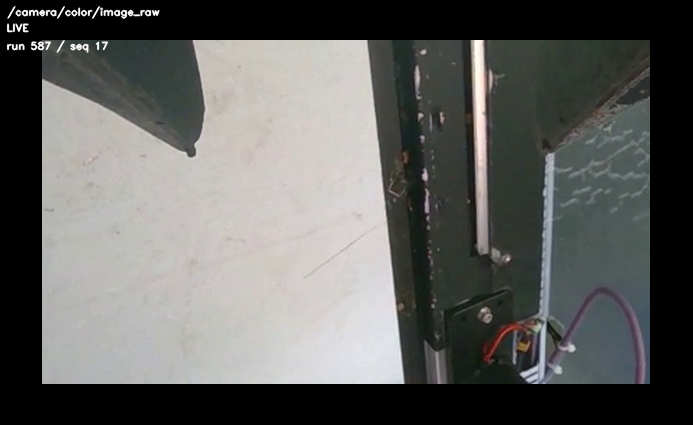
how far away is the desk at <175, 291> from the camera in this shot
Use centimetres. roughly 41.7 cm
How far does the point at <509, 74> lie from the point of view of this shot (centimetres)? roughly 45.8 cm
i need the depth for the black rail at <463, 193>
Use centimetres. roughly 48.9 cm
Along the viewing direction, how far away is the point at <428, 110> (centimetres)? roughly 44.4 cm
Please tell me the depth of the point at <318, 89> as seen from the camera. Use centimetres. roughly 40.4 cm
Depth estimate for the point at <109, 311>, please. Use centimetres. roughly 40.3 cm
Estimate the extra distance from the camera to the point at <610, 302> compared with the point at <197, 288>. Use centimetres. roughly 20.8 cm
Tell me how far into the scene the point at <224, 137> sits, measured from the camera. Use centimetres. roughly 38.9 cm
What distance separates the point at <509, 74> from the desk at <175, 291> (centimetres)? roughly 29.3 cm
